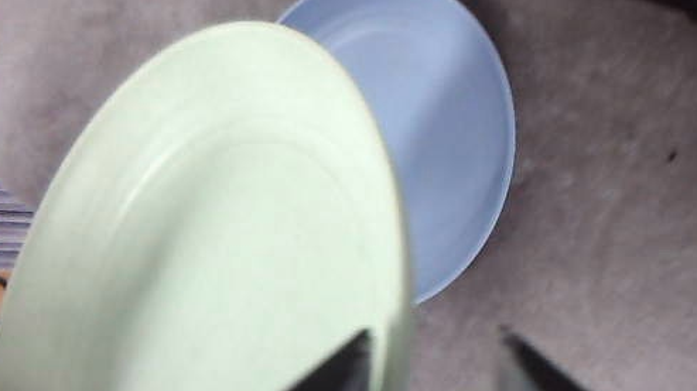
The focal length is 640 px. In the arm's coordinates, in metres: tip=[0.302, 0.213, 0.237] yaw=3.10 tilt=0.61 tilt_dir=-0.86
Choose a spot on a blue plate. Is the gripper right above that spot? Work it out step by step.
Blue plate: at (422, 59)
Going straight down, the gripper lands at: (443, 343)
Error right in the picture ≈ -0.117 m
Error up in the picture ≈ 0.139 m
Picture right, in the arm's axes = (cos(yaw), sin(yaw)) = (cos(3.10), sin(3.10)) = (-0.999, 0.042)
Picture up, in the arm's axes = (-sin(yaw), cos(yaw)) = (-0.042, -0.999)
Move = error right × picture right + error up × picture up = -0.117 × (-0.999, 0.042) + 0.139 × (-0.042, -0.999) = (0.111, -0.144) m
New position = tip + move = (0.302, 0.213) + (0.111, -0.144) = (0.413, 0.069) m
Length of the move = √(0.111² + (-0.144)²) = 0.182 m
Lined up (within 0.02 m)? 0.182 ≥ 0.02, so no
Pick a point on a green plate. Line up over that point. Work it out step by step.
Green plate: at (217, 237)
Going straight down, the gripper lands at: (443, 343)
Error right in the picture ≈ -0.087 m
Error up in the picture ≈ 0.024 m
Picture right, in the arm's axes = (cos(yaw), sin(yaw)) = (cos(3.10), sin(3.10)) = (-0.999, 0.042)
Picture up, in the arm's axes = (-sin(yaw), cos(yaw)) = (-0.042, -0.999)
Move = error right × picture right + error up × picture up = -0.087 × (-0.999, 0.042) + 0.024 × (-0.042, -0.999) = (0.086, -0.028) m
New position = tip + move = (0.302, 0.213) + (0.086, -0.028) = (0.388, 0.185) m
Length of the move = √(0.086² + (-0.028)²) = 0.090 m
Lined up before moving (within 0.02 m)? 0.090 ≥ 0.02, so no
